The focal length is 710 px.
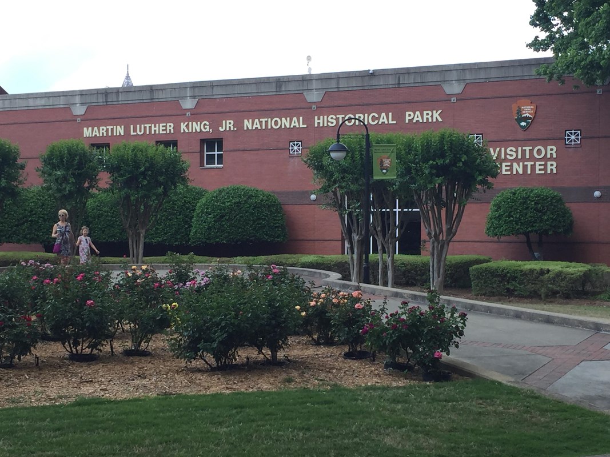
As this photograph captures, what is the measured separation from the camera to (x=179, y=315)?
27.1 ft

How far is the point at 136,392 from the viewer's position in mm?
7148

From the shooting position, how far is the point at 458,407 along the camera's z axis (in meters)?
6.79

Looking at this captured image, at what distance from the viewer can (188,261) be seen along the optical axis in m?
12.6

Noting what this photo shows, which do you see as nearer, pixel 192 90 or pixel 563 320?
pixel 563 320

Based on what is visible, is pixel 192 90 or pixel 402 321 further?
pixel 192 90

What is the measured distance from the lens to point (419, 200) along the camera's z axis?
17.2 m

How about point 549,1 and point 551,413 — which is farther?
point 549,1

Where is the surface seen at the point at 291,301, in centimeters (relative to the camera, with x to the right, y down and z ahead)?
(-17, 90, 869)

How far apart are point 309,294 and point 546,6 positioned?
16.9m

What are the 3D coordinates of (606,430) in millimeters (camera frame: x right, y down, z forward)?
(2623, 1760, 6176)

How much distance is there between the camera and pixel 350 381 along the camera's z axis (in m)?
7.88

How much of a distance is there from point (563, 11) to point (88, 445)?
21.8m

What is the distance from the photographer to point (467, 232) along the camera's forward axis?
25.8 meters

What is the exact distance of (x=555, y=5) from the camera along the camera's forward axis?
22594mm

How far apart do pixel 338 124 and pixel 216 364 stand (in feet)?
66.2

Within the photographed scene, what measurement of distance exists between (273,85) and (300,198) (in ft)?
15.4

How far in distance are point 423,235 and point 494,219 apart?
379cm

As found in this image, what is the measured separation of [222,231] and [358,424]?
20049mm

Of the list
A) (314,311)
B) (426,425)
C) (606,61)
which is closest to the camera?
(426,425)

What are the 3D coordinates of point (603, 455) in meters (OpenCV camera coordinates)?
(2.32, 1.77, 5.52)

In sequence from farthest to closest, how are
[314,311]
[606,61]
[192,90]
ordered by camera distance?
[192,90] → [606,61] → [314,311]

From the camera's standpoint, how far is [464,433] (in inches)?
236
